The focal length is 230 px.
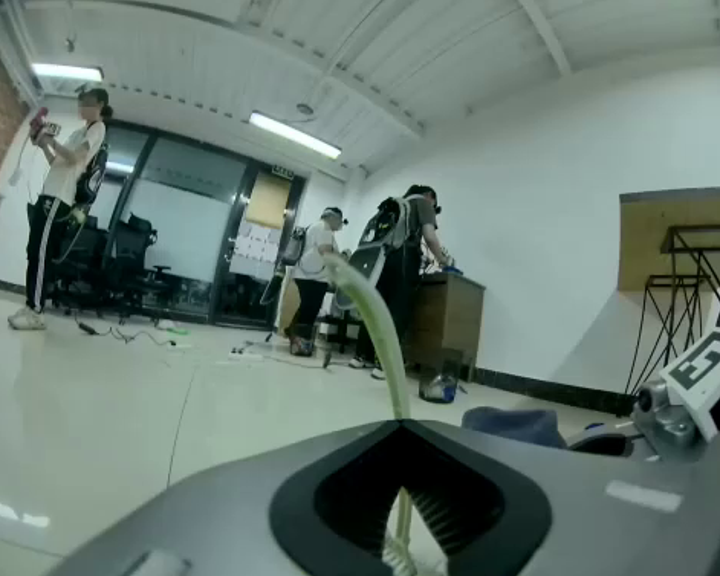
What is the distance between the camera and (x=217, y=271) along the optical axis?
308.8 centimetres

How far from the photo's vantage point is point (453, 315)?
1.37 meters

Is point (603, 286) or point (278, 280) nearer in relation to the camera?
point (603, 286)

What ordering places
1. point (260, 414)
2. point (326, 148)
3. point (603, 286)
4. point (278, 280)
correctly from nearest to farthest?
point (260, 414)
point (603, 286)
point (278, 280)
point (326, 148)

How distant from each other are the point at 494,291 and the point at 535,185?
0.89 meters

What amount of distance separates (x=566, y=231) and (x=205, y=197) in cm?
416.0

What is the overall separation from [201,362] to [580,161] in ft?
9.01

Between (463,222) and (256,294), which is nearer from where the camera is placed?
(463,222)

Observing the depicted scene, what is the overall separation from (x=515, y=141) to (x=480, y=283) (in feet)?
4.37

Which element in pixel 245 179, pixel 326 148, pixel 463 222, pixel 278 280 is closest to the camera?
pixel 463 222

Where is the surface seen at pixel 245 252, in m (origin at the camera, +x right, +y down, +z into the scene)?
(-1.694, -0.533, 3.307)

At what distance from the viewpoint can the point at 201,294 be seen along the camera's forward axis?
2.96 metres

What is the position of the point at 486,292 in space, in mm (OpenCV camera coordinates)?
(953, 22, 1579)

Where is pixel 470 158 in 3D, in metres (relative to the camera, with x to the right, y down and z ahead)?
(1.037, -1.307, 1.973)

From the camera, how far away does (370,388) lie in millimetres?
1148

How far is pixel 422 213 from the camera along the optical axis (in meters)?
1.52

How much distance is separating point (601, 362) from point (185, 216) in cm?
455.3

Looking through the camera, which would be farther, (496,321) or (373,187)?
(373,187)

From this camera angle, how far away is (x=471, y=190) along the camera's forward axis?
6.199 feet

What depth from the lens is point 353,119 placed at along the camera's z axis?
9.039ft

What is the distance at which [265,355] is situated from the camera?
5.358 ft

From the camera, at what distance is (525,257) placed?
1380 mm

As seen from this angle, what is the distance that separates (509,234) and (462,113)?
174.2 centimetres
